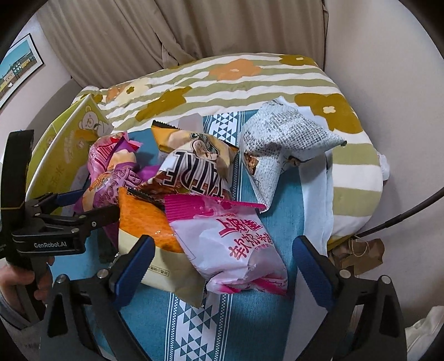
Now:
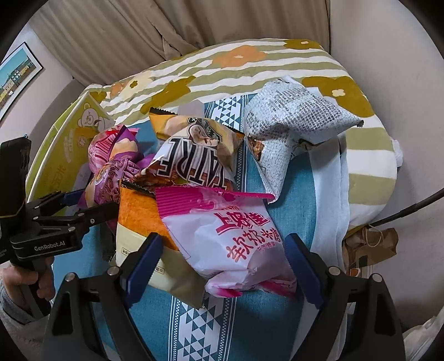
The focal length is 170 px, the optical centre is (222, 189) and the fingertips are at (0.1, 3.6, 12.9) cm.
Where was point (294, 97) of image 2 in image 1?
[287, 119]
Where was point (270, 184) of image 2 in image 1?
[263, 196]
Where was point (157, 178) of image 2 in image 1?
[162, 187]
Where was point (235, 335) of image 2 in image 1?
[231, 332]
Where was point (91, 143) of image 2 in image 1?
[93, 147]
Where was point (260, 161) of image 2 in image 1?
[254, 175]
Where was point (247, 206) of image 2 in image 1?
[242, 214]
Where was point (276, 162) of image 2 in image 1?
[269, 176]
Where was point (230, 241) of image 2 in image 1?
[231, 242]
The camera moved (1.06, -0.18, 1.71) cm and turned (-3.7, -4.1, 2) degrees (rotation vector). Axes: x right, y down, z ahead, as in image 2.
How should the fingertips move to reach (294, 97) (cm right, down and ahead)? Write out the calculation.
Match in image 1: (287, 119)
Lens distortion: too large to triangulate
Estimated depth ≈ 11.0 cm
Right of the camera ≈ 5.6 cm
Down from the camera ≈ -7.2 cm
Offset = (right, down, depth) - fingertips = (5.6, -7.2, 11.0) - (0.1, 3.6, 12.9) = (5.5, -10.8, -1.9) cm
Between the fingers? no
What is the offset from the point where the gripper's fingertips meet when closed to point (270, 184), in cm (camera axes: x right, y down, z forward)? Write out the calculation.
Match in image 1: (263, 196)
Lens distortion: small
Without the rotation = (263, 196) rotated by (3.7, 4.1, -2) degrees = (276, 183)
Disparity in x = 276 - 270 = 6 px, too small to triangulate
Estimated depth ≈ 14.0 cm
Right of the camera = (x - centre x) × depth / focal length = (270 - 222) × 14.0 / 170 = 4.0 cm
Down from the camera = (y - centre y) × depth / focal length = (184 - 189) × 14.0 / 170 = -0.4 cm
Offset = (right, down, depth) - fingertips = (4.0, -0.4, 14.0) - (0.1, 3.6, 12.9) = (3.9, -4.0, 1.1) cm
Between the fingers? no
